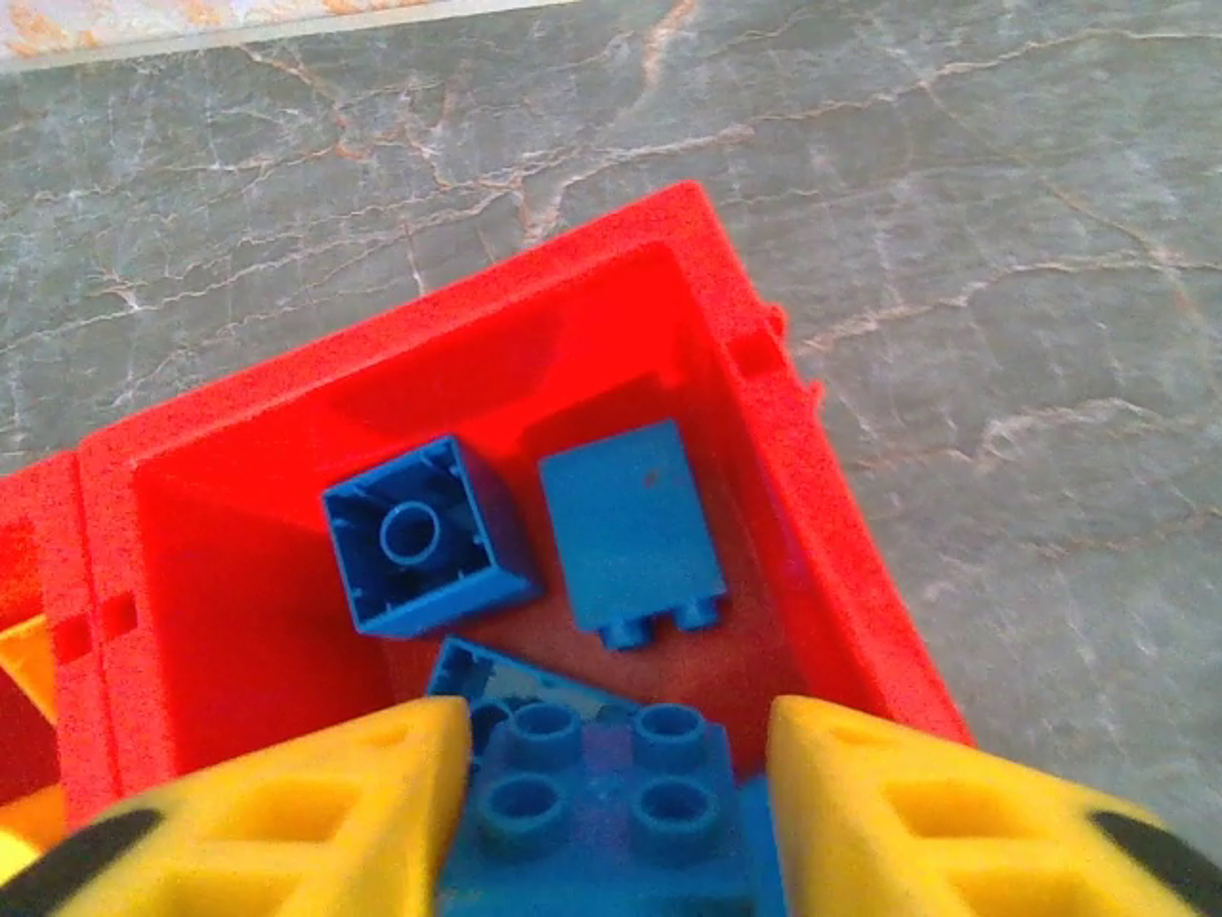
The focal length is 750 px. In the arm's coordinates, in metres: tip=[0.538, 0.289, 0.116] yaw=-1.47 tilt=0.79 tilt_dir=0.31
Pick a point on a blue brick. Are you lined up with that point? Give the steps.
Blue brick: pixel (587, 820)
Going straight down, the gripper lands at: (625, 732)
Offset right in the picture: about -0.003 m
Offset up in the picture: about -0.010 m
Picture right, in the arm's axes = (cos(yaw), sin(yaw)) = (cos(-1.47), sin(-1.47)) = (0.101, -0.995)
Picture up, in the arm's axes = (-sin(yaw), cos(yaw)) = (0.995, 0.101)
Move = offset right * picture right + offset up * picture up = -0.003 * (0.101, -0.995) + (-0.010) * (0.995, 0.101) = (-0.010, 0.002) m
Target = tip + move = (0.538, 0.289) + (-0.010, 0.002) = (0.528, 0.291) m
Distance to move = sqrt((-0.010)^2 + 0.002^2) = 0.010 m
Lined up (within 0.02 m)? 0.010 < 0.02, so yes
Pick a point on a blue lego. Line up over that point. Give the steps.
Blue lego: pixel (638, 558)
Going straight down, the gripper lands at: (625, 732)
Offset right in the picture: about -0.008 m
Offset up in the picture: about 0.031 m
Picture right, in the arm's axes = (cos(yaw), sin(yaw)) = (cos(-1.47), sin(-1.47)) = (0.101, -0.995)
Picture up, in the arm's axes = (-sin(yaw), cos(yaw)) = (0.995, 0.101)
Move = offset right * picture right + offset up * picture up = -0.008 * (0.101, -0.995) + 0.031 * (0.995, 0.101) = (0.030, 0.011) m
Target = tip + move = (0.538, 0.289) + (0.030, 0.011) = (0.568, 0.300) m
Distance to move = sqrt(0.030^2 + 0.011^2) = 0.032 m
Lined up to begin with (within 0.02 m)? 0.032 >= 0.02, so no
